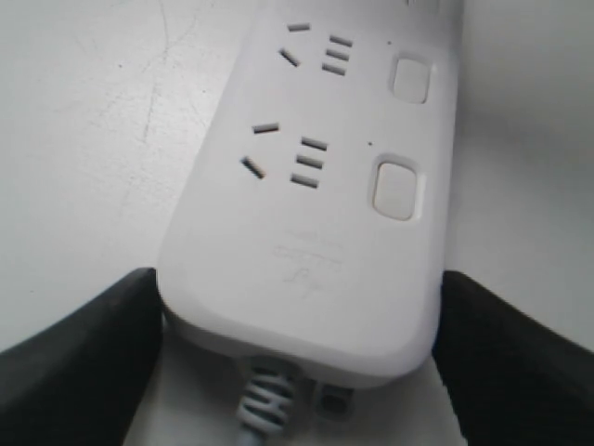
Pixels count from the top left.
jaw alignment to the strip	right by 0.3 cm; up by 3.0 cm
